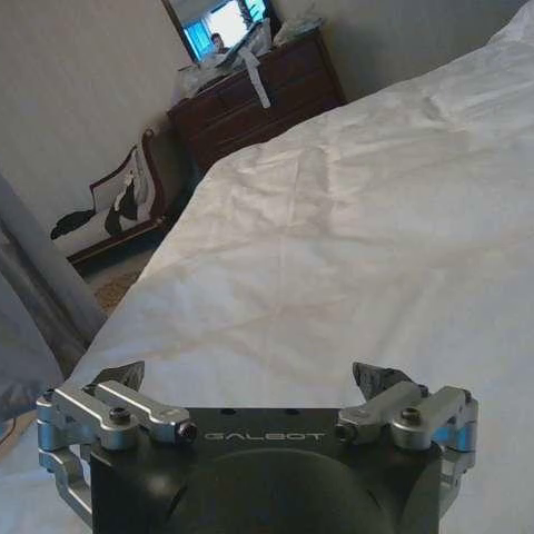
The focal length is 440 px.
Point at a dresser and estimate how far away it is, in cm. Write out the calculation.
Position in the image: (225, 119)
Opposite edges: (180, 140), (331, 64)
Size in pixels = √((331 - 180)² + (140 - 64)²) = 169 px
True size ≈ 117.4 cm
Depth = focal length · true size / size in pixels = 440 · 117.4 / 169 = 305.7 cm
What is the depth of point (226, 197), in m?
1.274
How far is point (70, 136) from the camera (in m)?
3.918
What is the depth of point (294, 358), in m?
0.517
